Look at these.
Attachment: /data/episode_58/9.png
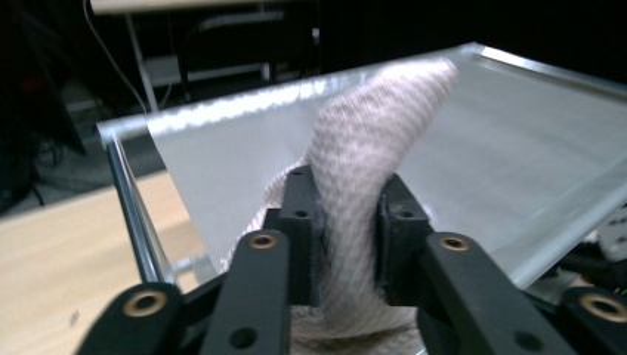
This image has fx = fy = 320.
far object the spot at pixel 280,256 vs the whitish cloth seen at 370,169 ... the whitish cloth seen at 370,169
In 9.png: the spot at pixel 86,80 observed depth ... 2006 mm
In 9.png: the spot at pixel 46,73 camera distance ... 1403 mm
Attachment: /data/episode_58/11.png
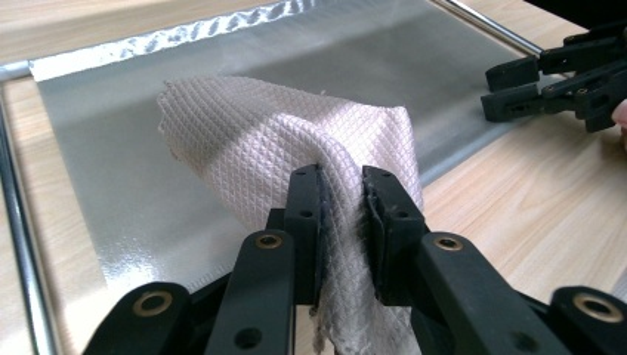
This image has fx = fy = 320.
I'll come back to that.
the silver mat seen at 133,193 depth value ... 208 mm
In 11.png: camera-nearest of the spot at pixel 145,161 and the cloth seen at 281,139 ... the cloth seen at 281,139
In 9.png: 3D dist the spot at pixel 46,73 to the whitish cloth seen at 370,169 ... 1833 mm
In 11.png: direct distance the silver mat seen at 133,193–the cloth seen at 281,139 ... 139 mm
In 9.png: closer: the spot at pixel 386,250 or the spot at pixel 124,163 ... the spot at pixel 386,250
